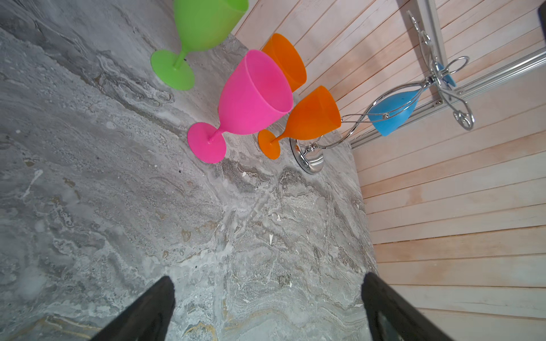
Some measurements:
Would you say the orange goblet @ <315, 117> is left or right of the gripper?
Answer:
Right
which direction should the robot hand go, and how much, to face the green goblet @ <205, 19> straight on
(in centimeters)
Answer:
Left 7.4 cm, up 14.5 cm
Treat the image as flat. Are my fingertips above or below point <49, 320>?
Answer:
Above
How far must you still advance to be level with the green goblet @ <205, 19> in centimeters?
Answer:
23.6 cm
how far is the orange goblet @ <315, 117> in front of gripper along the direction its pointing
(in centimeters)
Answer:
29.4 cm
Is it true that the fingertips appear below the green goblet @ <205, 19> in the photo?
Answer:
Yes
